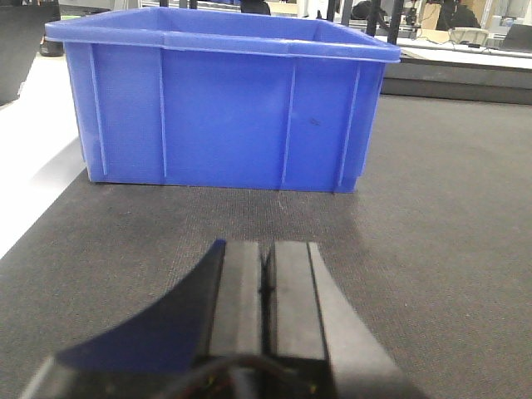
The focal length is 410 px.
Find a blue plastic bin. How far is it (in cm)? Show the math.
Pixel: (224, 115)
Opposite edges: (72, 92), (377, 105)
Size in pixels = √((377 - 72)² + (105 - 92)²) = 305 px
True size ≈ 32.3 cm
Depth = focal length · true size / size in pixels = 410 · 32.3 / 305 = 43.4 cm
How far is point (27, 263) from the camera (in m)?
0.328
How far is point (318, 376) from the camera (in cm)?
6.9
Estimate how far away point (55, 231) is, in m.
0.374
